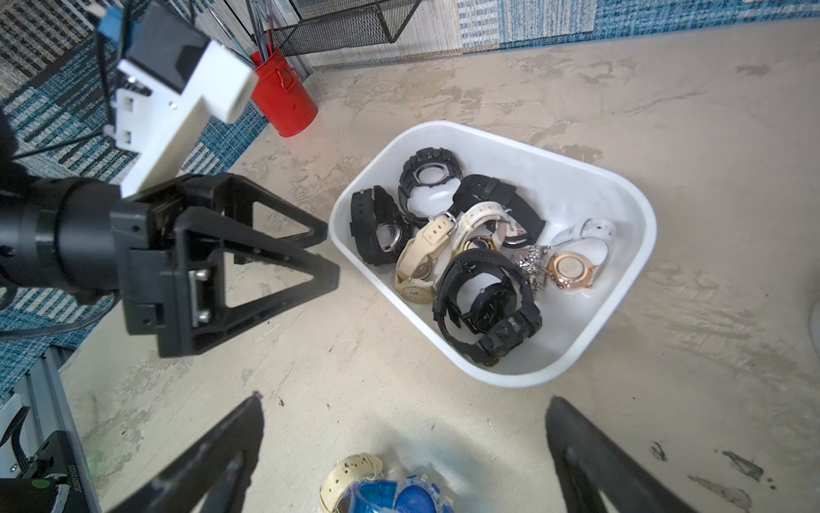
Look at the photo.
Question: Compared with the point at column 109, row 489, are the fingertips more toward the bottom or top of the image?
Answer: top

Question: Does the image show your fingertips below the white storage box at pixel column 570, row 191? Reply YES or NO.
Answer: YES

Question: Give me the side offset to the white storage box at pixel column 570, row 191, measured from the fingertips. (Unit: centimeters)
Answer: 13.3 to the right

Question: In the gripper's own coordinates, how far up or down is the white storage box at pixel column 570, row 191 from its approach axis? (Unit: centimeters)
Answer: 2.6 up

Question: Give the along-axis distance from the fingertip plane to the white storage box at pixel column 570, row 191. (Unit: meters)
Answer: 0.170

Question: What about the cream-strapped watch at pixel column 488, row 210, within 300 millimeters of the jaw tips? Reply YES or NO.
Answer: YES

